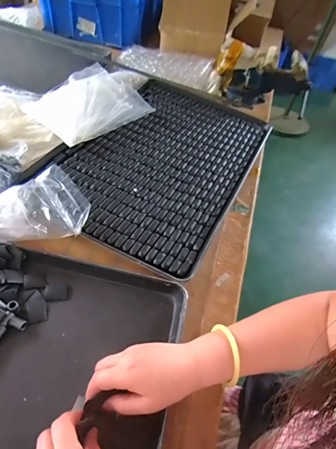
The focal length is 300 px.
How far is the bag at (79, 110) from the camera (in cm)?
75.2
